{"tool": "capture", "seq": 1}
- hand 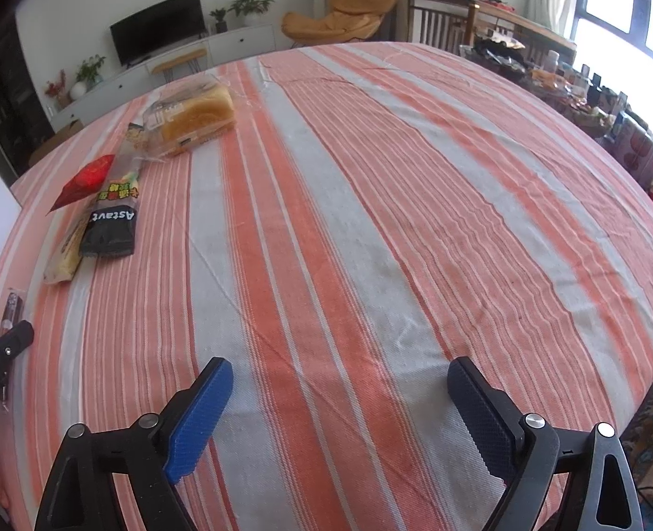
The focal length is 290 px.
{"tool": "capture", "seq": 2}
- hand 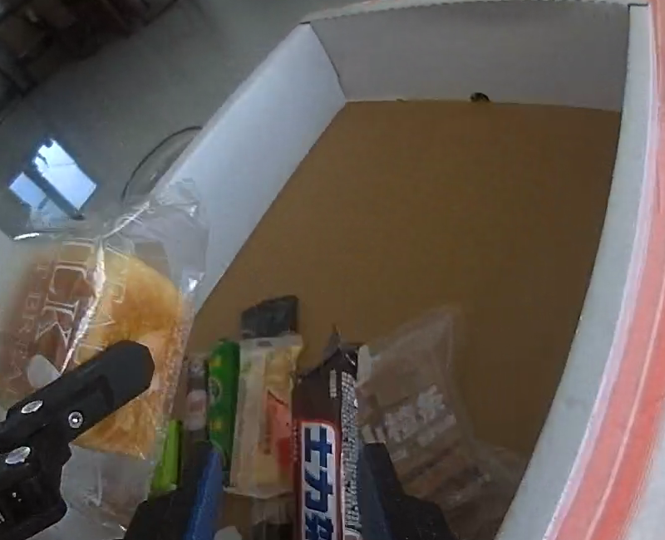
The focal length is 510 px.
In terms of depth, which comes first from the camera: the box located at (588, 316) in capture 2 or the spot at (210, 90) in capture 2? For the box located at (588, 316) in capture 2 versus the spot at (210, 90) in capture 2, closer to the camera is the box located at (588, 316) in capture 2.
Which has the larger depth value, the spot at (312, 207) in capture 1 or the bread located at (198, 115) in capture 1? From the camera's viewpoint, the farther of the spot at (312, 207) in capture 1 and the bread located at (198, 115) in capture 1 is the bread located at (198, 115) in capture 1.
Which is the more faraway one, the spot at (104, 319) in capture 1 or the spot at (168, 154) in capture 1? Between the spot at (104, 319) in capture 1 and the spot at (168, 154) in capture 1, the more distant from the lens is the spot at (168, 154) in capture 1.
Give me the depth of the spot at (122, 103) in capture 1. From where the picture was taken, the spot at (122, 103) in capture 1 is about 1838 mm away.
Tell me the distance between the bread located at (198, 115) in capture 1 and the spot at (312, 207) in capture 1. The spot at (312, 207) in capture 1 lies at a distance from the bread located at (198, 115) in capture 1 of about 149 mm.
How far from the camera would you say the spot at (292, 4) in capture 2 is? The distance between the lens and the spot at (292, 4) in capture 2 is 2363 mm.
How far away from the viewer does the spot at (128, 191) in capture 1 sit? The distance between the camera and the spot at (128, 191) in capture 1 comes out to 187 mm.
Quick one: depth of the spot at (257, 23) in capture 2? Measured from the camera, the spot at (257, 23) in capture 2 is 2390 mm away.
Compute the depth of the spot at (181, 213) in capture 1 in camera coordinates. The spot at (181, 213) in capture 1 has a depth from the camera of 181 mm.
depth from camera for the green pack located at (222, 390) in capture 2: The green pack located at (222, 390) in capture 2 lies at roughly 288 mm from the camera.
